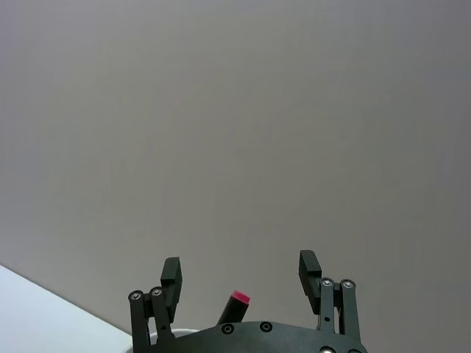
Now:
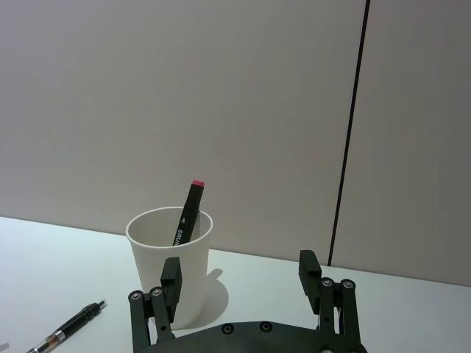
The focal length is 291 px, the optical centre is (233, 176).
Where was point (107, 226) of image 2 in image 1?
[115, 315]
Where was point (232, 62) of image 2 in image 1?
[326, 140]
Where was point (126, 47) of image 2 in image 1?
[195, 104]
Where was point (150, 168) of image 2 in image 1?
[186, 255]
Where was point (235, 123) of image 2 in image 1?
[314, 221]
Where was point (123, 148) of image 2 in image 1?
[160, 221]
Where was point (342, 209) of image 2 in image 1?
out of view
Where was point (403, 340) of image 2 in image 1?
out of view
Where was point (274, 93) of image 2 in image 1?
[380, 190]
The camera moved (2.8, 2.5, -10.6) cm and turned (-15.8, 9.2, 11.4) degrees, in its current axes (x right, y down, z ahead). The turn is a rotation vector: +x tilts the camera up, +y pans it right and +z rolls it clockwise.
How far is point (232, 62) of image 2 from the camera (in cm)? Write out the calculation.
In image 1: (326, 140)
Lens distortion: small
Corrected for the turn = (326, 140) rotated by (15.8, -9.2, -11.4) degrees = (265, 42)
Shift in x = 265 - 232 = 33 px
Pixels from centre = 265 - 233 = 32 px
Depth = (focal length · move right - pixels from centre · move ahead) / shift = (291 · 2.8 - 32 · (-10.6)) / 33 = (814.8 - (-339.2)) / 33 = 1154 / 33 = 35.0 cm
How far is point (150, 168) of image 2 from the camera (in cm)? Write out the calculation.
In image 1: (186, 255)
Lens distortion: small
Corrected for the turn = (186, 255) rotated by (15.8, -9.2, -11.4) degrees = (148, 187)
Shift in y = 187 - 168 = 19 px
Pixels from centre = 187 - 176 = 11 px
Depth = (focal length · move down - pixels from centre · move ahead) / shift = (291 · 2.5 - 11 · (-10.6)) / 19 = (727.5 - (-116.6)) / 19 = 844.1 / 19 = 44.4 cm
